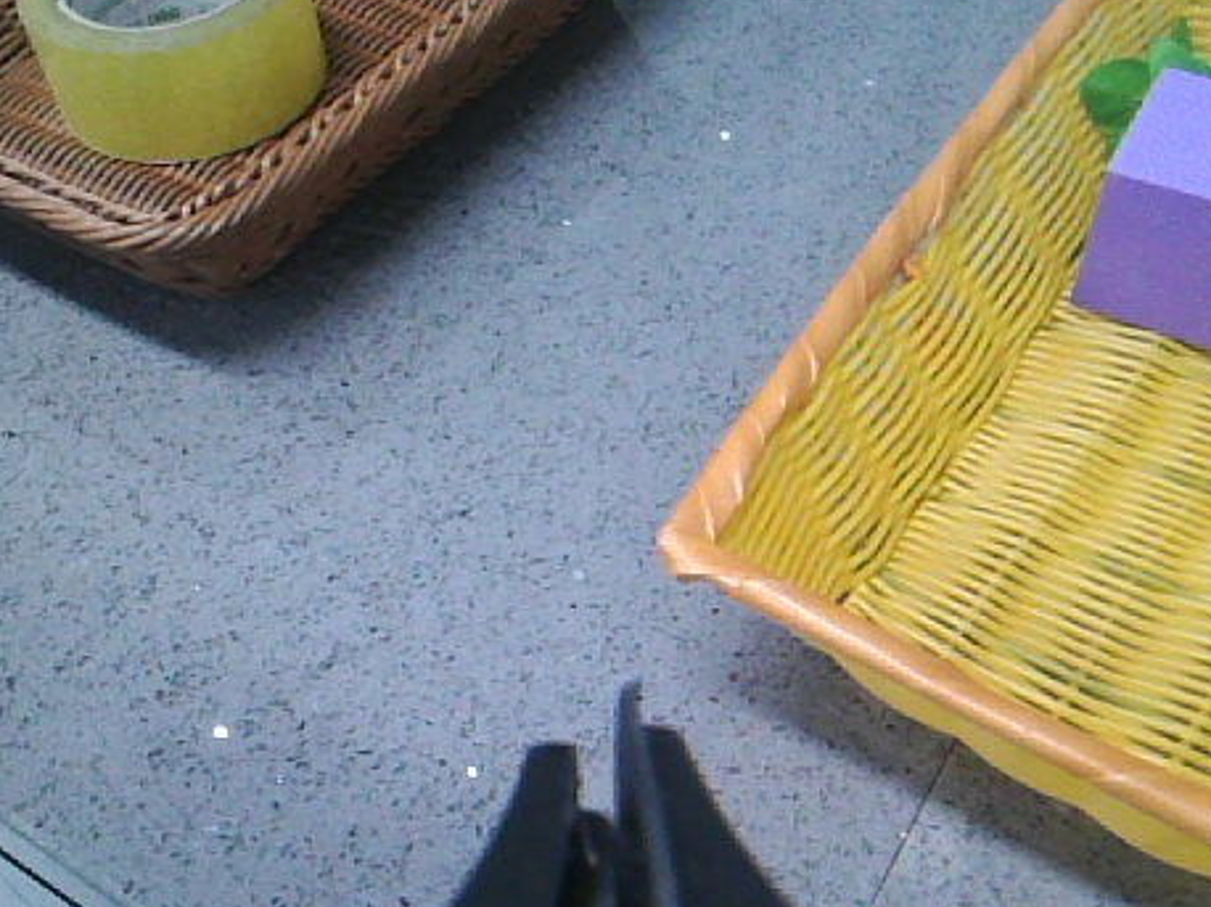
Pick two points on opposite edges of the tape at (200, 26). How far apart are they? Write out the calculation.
Physical span: about 10.5 cm
Edges: (40, 61), (314, 2)
Apparent span = sqrt((314 - 40)^2 + (61 - 2)^2) = 280 px
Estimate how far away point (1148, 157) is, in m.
0.411
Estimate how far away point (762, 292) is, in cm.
47.9
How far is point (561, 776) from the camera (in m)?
0.103
